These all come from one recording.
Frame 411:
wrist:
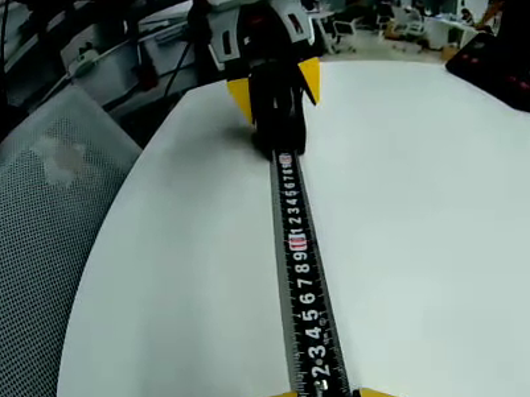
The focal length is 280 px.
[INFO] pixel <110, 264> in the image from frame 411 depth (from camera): 22 cm
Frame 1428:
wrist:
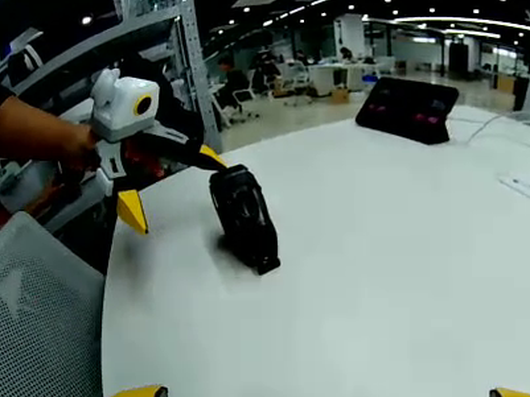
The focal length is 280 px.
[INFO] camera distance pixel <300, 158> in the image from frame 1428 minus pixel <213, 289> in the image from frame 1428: 23 cm
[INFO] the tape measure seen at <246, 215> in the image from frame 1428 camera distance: 27 cm
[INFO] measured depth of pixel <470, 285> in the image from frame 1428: 18 cm
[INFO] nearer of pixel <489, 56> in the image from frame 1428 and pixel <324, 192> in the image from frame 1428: pixel <324, 192> in the image from frame 1428
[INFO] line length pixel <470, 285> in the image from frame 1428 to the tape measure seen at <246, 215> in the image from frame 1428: 21 cm
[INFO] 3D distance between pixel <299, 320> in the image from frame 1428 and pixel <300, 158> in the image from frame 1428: 34 cm
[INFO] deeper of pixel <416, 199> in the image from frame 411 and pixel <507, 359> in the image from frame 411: pixel <416, 199> in the image from frame 411
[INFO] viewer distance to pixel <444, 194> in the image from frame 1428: 30 cm
